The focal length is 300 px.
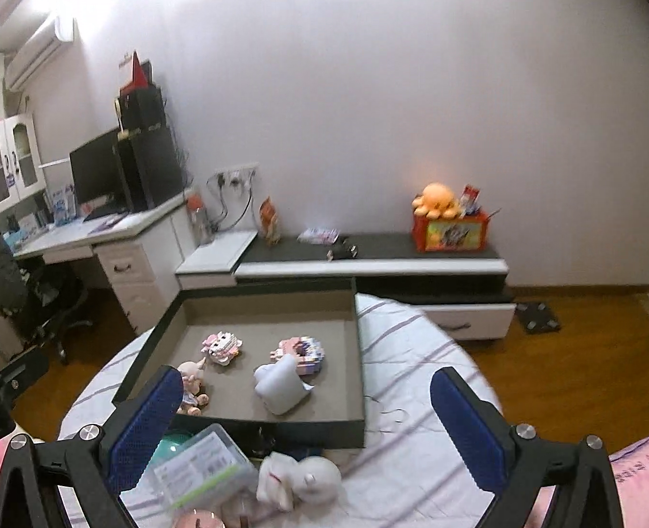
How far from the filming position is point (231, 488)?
0.183 meters

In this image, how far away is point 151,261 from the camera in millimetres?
1103

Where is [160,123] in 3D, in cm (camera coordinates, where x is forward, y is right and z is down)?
(117.1, -78.1, -70.2)

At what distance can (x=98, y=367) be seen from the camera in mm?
1260

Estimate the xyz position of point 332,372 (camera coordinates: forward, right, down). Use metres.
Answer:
(0.346, 0.011, 0.131)

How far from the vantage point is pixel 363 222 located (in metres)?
1.468

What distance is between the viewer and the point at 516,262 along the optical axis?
1.452m

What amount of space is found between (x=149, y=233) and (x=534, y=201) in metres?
1.886

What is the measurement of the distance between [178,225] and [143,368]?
3.724ft

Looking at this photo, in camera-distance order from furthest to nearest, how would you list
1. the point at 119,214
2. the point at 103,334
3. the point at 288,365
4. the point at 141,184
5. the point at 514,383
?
1. the point at 103,334
2. the point at 119,214
3. the point at 141,184
4. the point at 514,383
5. the point at 288,365

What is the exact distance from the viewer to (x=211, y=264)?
1.270m

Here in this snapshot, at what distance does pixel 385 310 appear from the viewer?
0.439 metres

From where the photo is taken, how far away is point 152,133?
3.669ft

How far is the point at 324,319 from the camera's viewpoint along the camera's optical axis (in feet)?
1.432

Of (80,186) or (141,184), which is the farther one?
(80,186)

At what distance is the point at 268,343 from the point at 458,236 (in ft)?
3.537

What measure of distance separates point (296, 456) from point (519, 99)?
1627 mm

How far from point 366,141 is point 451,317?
860 millimetres

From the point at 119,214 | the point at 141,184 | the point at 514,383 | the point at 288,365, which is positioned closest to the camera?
the point at 288,365

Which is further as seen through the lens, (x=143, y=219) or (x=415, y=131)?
(x=415, y=131)

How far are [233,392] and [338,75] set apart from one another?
1.310 metres

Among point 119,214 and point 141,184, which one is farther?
point 119,214

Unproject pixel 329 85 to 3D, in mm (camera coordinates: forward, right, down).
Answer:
(1171, 35, -806)
